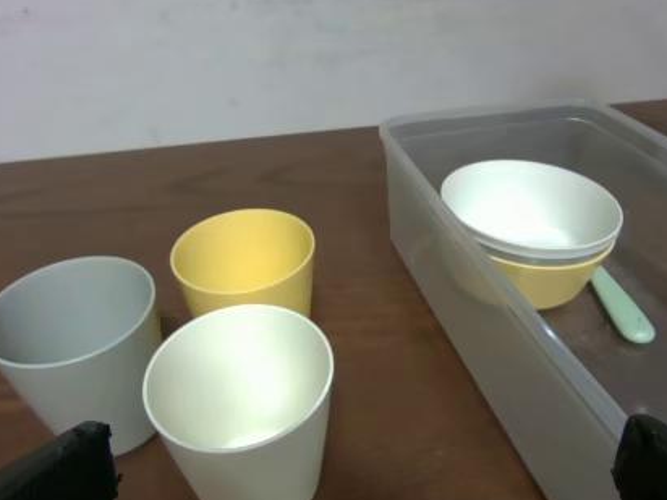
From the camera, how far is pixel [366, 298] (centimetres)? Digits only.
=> 37.2
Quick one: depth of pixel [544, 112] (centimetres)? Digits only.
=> 40.5
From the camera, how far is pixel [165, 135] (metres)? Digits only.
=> 0.576
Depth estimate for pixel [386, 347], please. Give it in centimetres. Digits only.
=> 33.3
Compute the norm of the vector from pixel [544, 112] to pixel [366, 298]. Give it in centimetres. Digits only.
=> 20.3
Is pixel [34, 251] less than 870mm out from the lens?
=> Yes.
